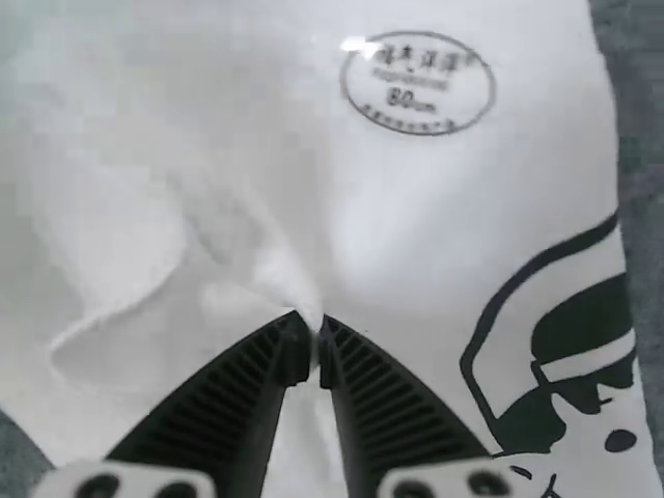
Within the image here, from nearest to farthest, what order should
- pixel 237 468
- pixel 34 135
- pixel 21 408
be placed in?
pixel 237 468
pixel 34 135
pixel 21 408

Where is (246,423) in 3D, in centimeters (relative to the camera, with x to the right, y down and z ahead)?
(-1.9, 3.4, 9.1)

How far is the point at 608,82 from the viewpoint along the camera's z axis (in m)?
0.123

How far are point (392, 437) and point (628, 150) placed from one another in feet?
0.347

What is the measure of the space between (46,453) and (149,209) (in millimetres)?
90

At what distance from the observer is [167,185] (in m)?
0.128

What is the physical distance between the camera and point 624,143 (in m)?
0.132

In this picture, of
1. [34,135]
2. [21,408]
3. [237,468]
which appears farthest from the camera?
[21,408]

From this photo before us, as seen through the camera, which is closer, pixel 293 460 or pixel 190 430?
pixel 190 430

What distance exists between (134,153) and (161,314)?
46 mm

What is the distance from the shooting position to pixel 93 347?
0.456 ft

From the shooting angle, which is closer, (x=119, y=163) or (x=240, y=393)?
(x=240, y=393)

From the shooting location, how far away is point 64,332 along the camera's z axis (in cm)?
13.7

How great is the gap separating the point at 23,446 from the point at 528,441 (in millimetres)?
164

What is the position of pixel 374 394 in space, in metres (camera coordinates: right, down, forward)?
(0.007, 0.031, 0.099)

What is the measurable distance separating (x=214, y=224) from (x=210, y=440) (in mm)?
62

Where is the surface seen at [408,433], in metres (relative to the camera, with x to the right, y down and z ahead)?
(0.013, 0.035, 0.089)

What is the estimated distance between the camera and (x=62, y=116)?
0.399ft

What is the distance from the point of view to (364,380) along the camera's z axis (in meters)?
0.103

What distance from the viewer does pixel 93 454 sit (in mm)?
149

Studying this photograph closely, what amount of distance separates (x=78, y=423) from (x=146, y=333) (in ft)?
0.130

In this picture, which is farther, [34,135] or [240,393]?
[34,135]

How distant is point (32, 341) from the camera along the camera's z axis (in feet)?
0.450
